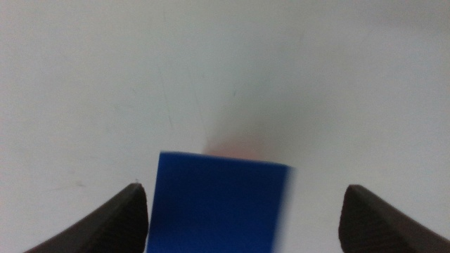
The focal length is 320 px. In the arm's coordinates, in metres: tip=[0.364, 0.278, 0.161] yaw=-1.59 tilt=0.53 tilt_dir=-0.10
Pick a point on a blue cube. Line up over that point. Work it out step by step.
Blue cube: pixel (219, 206)
Spot straight below the gripper: (236, 210)
Offset right in the image ≈ -0.008 m
Offset up in the image ≈ 0.001 m
Image right, in the arm's axes = (cos(yaw), sin(yaw)) = (cos(-1.59), sin(-1.59)) = (-0.019, -1.000)
Image up, in the arm's axes = (-sin(yaw), cos(yaw)) = (1.000, -0.019)
Move = offset right * image right + offset up * image up = -0.008 * (-0.019, -1.000) + 0.001 * (1.000, -0.019) = (0.001, 0.008) m
New position = tip + move = (0.364, 0.278) + (0.001, 0.008) = (0.365, 0.286) m
Distance to move = sqrt(0.001^2 + 0.008^2) = 0.008 m
Lined up before the move (within 0.02 m)? 0.008 < 0.02, so yes
